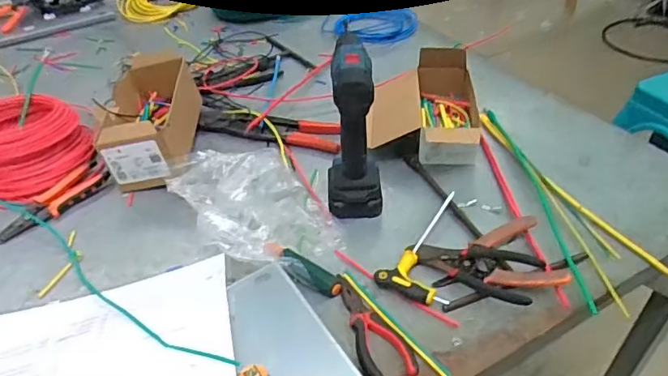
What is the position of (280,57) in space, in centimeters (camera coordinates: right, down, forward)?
(-10.7, -25.9, 106.4)

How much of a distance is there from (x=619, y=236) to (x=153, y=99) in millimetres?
740

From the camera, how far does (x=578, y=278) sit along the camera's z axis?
0.613 metres

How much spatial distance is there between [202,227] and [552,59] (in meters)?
1.967

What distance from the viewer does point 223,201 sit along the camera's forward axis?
71.0 cm

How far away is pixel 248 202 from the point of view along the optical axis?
0.707 meters

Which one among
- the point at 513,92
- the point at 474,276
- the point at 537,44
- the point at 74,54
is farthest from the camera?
the point at 537,44

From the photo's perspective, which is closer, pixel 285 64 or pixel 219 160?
pixel 219 160

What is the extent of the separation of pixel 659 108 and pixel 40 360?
1404mm

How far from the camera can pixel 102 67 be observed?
111.5 centimetres

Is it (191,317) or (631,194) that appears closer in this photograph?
(191,317)

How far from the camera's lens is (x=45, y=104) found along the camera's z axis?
85.6 centimetres

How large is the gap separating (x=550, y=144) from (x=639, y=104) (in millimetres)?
692

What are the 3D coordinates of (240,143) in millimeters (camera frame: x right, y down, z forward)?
(-151, -71, 865)

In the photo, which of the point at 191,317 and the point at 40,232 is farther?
the point at 40,232

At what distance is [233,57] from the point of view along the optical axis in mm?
1079

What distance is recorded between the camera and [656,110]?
134.3cm

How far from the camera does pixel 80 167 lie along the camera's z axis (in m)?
0.823

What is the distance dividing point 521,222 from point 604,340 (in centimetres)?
63.7

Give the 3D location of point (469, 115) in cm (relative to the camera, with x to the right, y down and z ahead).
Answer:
(21.5, -11.5, 85.4)

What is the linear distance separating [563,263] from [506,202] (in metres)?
0.128

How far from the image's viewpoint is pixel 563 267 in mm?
630

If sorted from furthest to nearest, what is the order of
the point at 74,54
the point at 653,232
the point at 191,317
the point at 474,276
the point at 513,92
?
the point at 74,54 → the point at 513,92 → the point at 653,232 → the point at 474,276 → the point at 191,317
